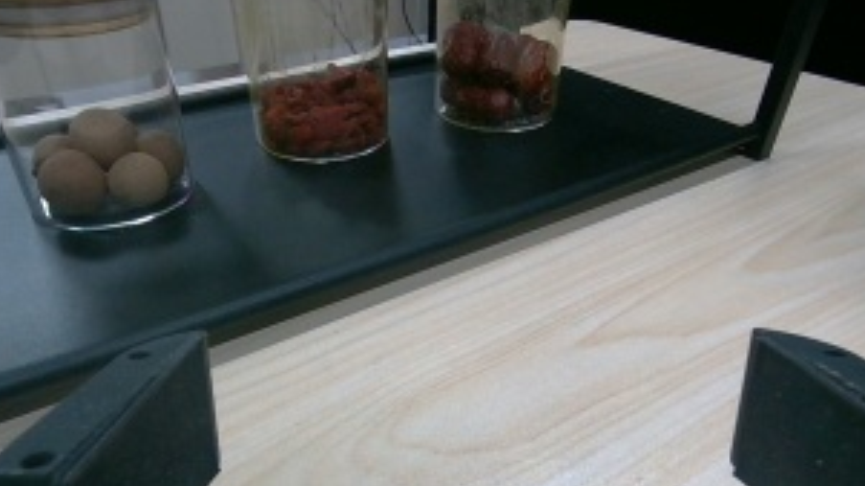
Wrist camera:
The red crumbly content measures 36 mm across.
Seen from the camera, the red crumbly content lies at a depth of 274 mm.
From one end to the other, the red crumbly content is roughly 58 mm.
